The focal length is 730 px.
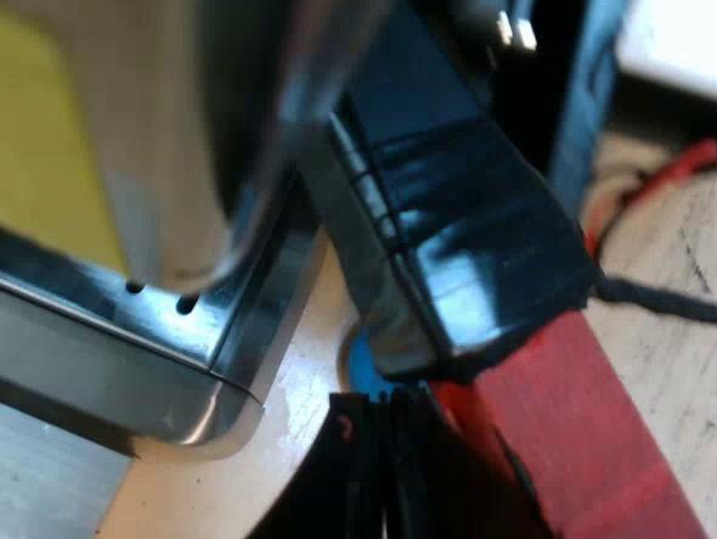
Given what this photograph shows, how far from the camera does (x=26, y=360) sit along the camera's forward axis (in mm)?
211

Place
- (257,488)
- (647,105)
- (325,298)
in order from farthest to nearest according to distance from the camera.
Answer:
(647,105)
(325,298)
(257,488)

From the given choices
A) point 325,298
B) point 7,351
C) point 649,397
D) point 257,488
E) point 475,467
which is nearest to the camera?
point 475,467

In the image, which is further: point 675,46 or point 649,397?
point 675,46

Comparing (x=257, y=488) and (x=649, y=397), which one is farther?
(x=649, y=397)

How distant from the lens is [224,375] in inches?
8.76

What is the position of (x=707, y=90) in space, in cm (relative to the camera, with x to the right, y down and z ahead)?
(17.2, -8.8, 36.8)

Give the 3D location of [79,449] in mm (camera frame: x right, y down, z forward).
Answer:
(-80, 51, 211)

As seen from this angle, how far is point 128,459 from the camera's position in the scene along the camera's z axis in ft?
0.70

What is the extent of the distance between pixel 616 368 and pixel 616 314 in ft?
0.08

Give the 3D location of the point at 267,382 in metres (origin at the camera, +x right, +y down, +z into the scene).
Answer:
(-0.031, 0.039, 0.250)

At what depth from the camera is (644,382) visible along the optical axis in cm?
32.5

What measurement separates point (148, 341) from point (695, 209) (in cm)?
26.4

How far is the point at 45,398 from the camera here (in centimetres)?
21.2

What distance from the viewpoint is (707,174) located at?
360mm

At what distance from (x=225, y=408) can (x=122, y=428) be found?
0.098ft

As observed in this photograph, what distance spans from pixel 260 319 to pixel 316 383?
0.06 meters

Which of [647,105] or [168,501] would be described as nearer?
[168,501]

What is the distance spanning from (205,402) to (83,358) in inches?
1.47

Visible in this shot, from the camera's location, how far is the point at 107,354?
0.22 meters

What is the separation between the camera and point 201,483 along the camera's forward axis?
267 mm

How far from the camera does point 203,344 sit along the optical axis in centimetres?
22.2
